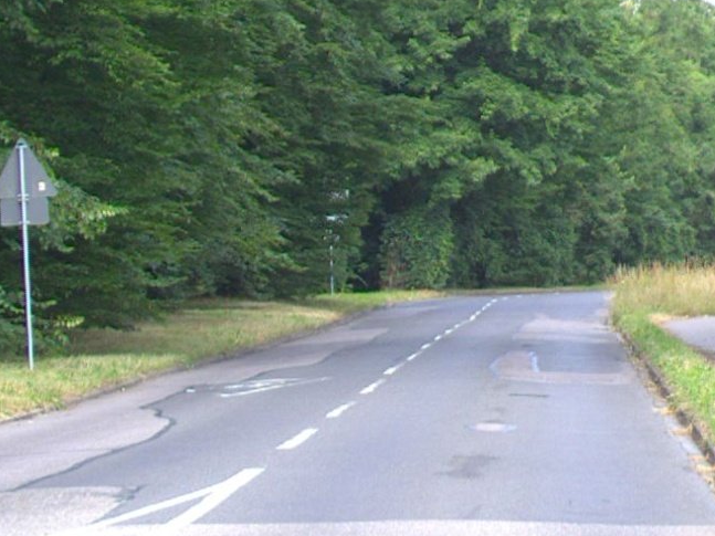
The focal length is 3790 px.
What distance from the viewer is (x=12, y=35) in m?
54.0

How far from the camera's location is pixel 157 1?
52.2m

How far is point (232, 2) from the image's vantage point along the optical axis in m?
54.3

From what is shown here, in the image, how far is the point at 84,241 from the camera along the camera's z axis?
172 feet

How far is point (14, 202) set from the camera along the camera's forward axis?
169 feet

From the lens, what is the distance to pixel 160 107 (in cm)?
5490

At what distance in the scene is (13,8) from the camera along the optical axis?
51.6 metres

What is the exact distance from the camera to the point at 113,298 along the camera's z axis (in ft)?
182

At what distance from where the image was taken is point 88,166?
5366 cm
